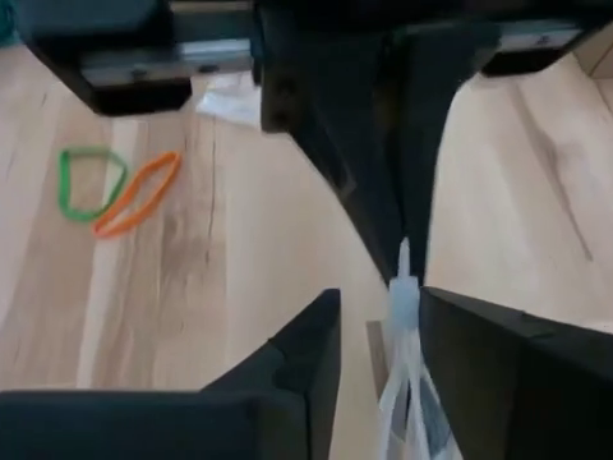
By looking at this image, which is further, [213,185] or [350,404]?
[213,185]

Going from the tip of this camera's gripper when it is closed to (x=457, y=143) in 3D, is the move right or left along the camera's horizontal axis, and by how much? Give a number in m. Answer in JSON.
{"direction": "right", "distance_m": 0.109}

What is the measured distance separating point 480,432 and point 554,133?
365 millimetres

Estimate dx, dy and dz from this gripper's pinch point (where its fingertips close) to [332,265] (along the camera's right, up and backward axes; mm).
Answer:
(-1, -6, -183)

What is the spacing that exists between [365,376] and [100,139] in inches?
10.54

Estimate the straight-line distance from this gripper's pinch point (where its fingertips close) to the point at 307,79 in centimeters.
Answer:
6.3

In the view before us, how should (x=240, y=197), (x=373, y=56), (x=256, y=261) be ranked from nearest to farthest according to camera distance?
(x=373, y=56) < (x=256, y=261) < (x=240, y=197)

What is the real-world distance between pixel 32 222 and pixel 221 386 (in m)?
0.301

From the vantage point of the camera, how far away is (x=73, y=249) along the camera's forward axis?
11.57 inches

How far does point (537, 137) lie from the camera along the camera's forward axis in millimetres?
347

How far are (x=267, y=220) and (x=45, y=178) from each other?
0.168 meters

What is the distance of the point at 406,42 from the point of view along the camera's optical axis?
4.61 inches

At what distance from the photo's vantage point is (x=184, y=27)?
122 mm

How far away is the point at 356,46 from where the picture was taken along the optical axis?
110mm

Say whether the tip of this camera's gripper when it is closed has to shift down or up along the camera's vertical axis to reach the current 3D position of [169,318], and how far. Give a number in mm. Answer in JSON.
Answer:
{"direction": "down", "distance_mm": 38}

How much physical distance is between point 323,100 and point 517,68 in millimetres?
113

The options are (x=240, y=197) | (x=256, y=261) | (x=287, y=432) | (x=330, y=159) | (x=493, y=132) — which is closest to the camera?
(x=287, y=432)

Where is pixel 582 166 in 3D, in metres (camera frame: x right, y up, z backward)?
(0.236, 0.054, -0.333)

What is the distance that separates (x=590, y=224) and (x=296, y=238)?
231mm

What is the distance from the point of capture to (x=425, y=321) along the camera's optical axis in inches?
3.58

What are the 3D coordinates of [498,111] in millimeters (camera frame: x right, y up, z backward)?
(173, 107, -359)

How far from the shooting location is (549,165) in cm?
33.3

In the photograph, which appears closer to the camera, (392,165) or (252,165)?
(392,165)

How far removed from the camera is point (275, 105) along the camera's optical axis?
5.18 inches

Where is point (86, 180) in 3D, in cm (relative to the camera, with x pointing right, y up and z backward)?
(-16.2, 3.6, -31.8)

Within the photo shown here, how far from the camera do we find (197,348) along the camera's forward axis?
265 millimetres

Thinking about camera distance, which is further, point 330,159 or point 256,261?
point 256,261
